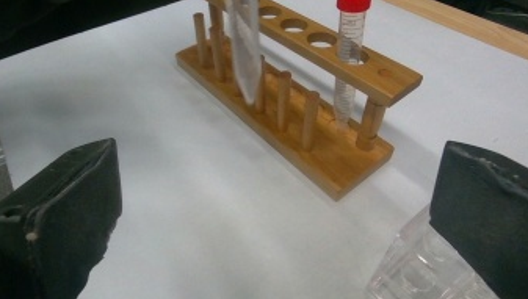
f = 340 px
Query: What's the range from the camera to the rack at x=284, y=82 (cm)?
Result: Roughly 25.3 cm.
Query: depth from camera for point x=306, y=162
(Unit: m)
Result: Roughly 0.271 m.
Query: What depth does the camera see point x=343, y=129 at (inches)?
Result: About 11.6 in.
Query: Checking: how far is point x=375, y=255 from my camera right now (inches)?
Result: Somewhere near 9.4 in.
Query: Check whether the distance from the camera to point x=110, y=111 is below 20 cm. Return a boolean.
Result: False
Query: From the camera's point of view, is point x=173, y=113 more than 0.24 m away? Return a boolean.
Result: True
